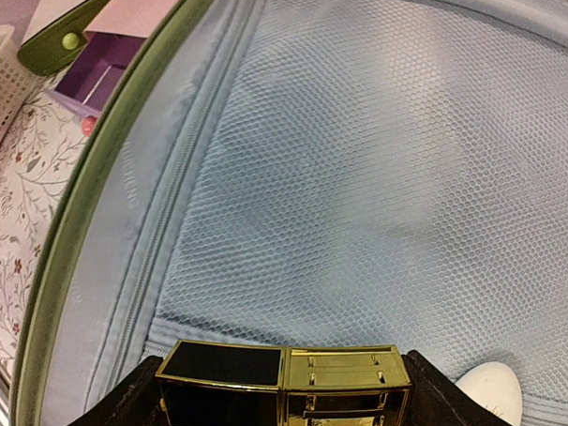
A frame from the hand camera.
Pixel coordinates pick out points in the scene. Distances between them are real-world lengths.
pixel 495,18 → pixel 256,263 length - 23 cm
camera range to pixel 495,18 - 16 cm
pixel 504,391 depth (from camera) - 13 cm
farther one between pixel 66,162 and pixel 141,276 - pixel 66,162
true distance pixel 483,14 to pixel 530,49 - 4 cm
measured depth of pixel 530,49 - 15 cm
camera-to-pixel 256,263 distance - 17 cm
